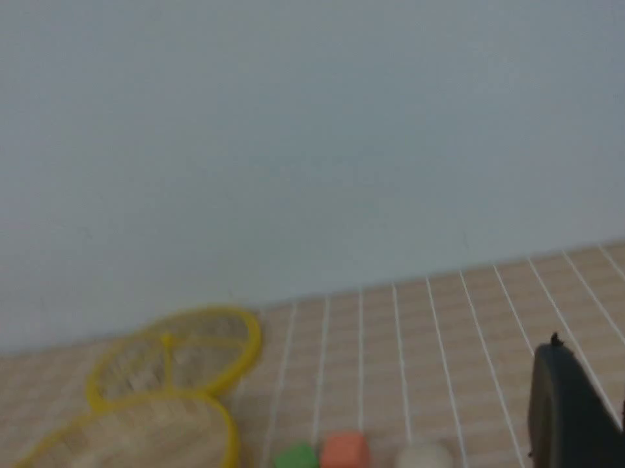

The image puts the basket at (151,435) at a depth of 24.8 inches.
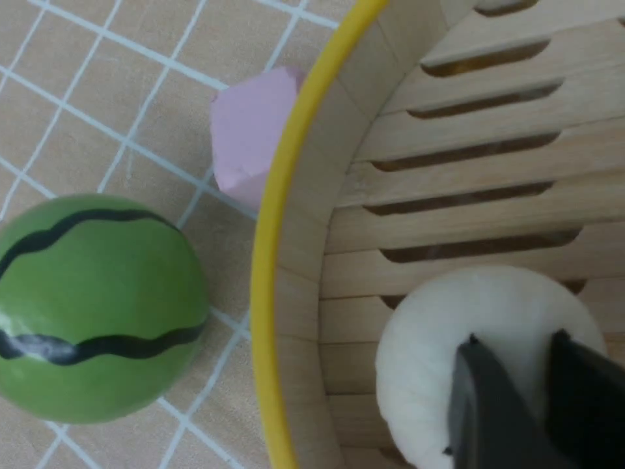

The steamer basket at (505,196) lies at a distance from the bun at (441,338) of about 2.8 inches.
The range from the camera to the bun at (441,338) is 4.8 inches.
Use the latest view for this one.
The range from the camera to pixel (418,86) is 7.6 inches.
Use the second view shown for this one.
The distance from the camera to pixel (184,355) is 7.9 inches.
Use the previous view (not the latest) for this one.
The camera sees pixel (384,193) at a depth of 30.1 inches.
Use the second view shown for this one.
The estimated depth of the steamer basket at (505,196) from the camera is 6.9 inches.
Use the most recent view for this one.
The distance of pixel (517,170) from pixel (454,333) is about 3.0 inches.
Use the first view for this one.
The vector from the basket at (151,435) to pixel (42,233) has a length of 13.5 inches.
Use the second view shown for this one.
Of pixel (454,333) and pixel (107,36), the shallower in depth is pixel (454,333).
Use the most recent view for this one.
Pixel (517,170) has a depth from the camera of 7.0 inches.
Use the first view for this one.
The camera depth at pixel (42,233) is 32.3 inches.
